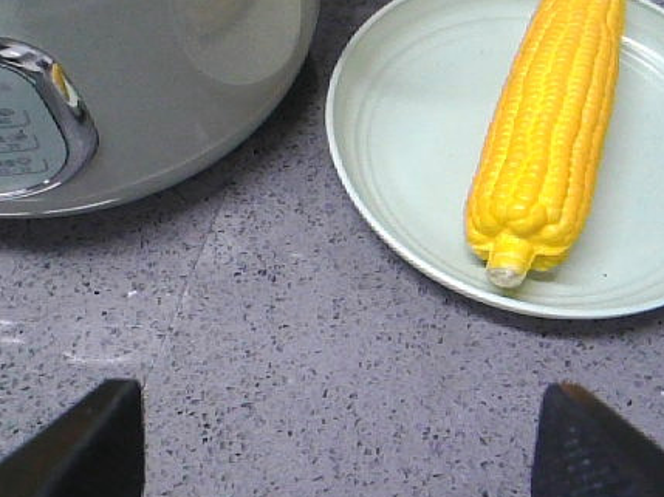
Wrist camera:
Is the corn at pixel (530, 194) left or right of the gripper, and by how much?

7.2 cm right, approximately.

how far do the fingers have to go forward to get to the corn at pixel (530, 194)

Close to 18.1 cm.

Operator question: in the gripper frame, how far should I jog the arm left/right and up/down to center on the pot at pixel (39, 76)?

It's 9.8 cm left and 3.3 cm up.

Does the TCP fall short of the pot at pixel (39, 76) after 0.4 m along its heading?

No.

